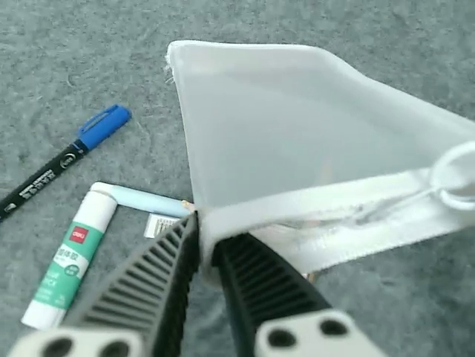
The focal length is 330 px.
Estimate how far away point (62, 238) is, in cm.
23.2
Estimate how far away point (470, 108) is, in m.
0.281
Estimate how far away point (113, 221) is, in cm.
23.6
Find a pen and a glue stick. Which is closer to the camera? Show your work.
Pen: pixel (102, 124), depth ≈ 25.8 cm
Glue stick: pixel (45, 312), depth ≈ 20.3 cm
Comparison: 20.3 < 25.8
Closer: glue stick
